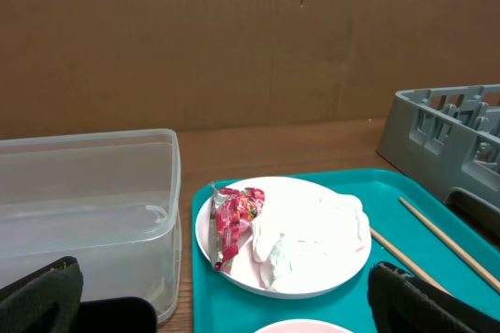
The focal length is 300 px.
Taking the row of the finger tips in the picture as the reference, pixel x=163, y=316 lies below it.
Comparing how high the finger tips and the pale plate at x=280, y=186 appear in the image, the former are lower.
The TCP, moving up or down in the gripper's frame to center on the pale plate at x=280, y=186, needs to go 13 centimetres down.
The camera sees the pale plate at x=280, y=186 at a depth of 40 centimetres.
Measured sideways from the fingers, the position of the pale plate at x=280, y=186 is 7 centimetres right.
